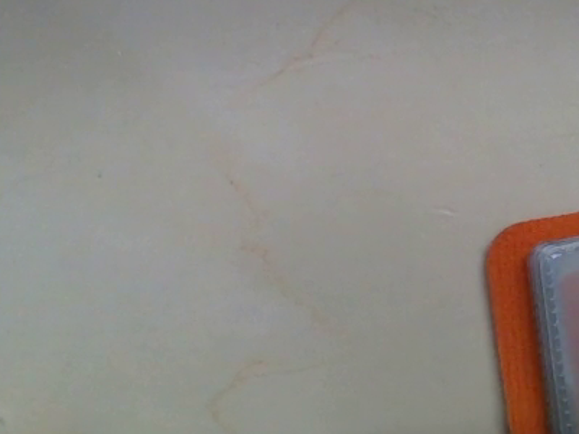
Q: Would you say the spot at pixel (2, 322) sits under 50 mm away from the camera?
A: No.
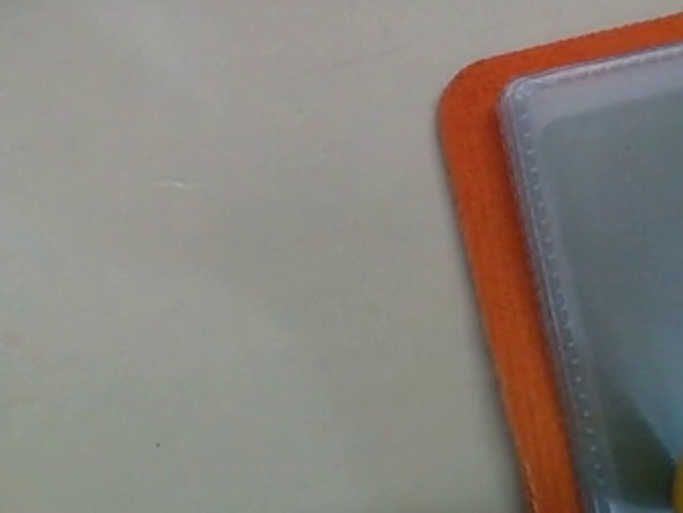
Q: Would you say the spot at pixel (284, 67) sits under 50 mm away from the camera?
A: No.
